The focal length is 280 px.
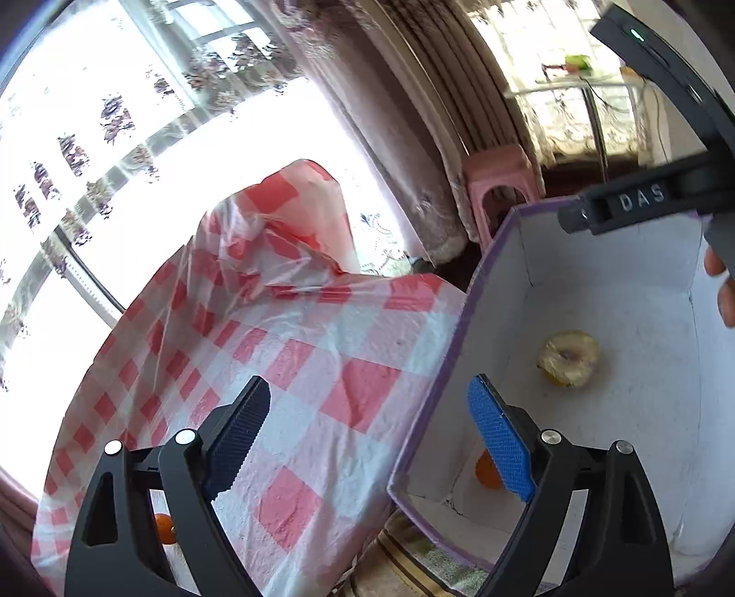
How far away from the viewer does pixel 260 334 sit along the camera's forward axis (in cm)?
37.3

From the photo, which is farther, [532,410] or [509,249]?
[509,249]

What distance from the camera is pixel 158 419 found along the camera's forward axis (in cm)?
38.0

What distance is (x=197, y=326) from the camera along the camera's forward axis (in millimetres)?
502

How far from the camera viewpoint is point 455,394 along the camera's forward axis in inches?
7.76

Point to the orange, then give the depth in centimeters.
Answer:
[488,472], 18.7 centimeters

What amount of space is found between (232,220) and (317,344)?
218mm

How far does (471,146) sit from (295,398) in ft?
4.891

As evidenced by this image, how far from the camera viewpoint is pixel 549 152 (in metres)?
1.187

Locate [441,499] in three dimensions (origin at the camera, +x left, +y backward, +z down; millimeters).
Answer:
(-62, -195, 167)

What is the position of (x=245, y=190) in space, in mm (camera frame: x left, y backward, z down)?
(164, -330, -153)

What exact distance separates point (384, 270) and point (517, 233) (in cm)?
93.0

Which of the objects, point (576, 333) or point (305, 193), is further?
point (305, 193)

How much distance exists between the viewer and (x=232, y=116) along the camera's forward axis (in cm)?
68.1

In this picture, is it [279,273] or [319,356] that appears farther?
[279,273]

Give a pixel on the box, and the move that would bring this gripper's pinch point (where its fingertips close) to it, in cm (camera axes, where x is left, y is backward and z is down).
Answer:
[448,367], offset (-5.6, -5.9, 0.9)

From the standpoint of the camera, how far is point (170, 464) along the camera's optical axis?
2.04 inches

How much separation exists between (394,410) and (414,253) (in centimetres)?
112.7

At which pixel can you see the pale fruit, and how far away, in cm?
[569, 358], 21.0 cm

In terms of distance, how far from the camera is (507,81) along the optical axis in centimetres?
87.7
